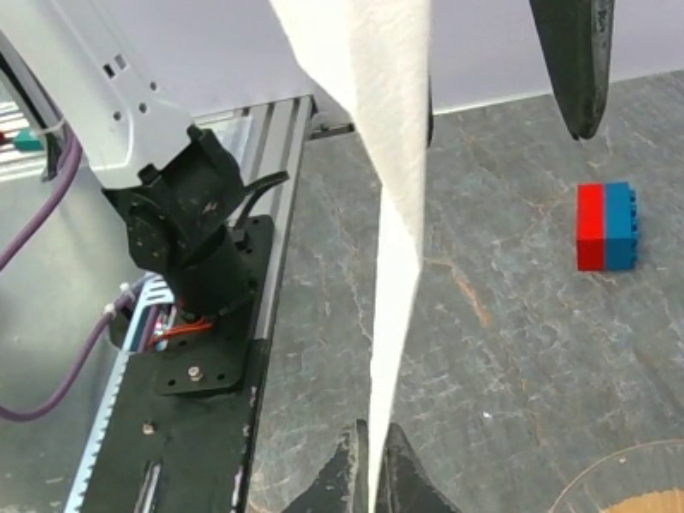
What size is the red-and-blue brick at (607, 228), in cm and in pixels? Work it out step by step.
Actual size ~ 6.7 cm
Edge pixels: (607, 184), (607, 270)
Size in the image = 270 - 184 = 86 px
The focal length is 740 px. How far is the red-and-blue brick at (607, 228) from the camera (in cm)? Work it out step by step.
Distance from the camera = focal length * actual size / size in the image = 740 * 6.7 / 86 = 57.7 cm
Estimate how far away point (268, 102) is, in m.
0.828
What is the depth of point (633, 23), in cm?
74.1
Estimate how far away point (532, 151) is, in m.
0.662
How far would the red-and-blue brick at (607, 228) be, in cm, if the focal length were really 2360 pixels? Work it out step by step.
Distance from the camera = focal length * actual size / size in the image = 2360 * 6.7 / 86 = 183.9 cm
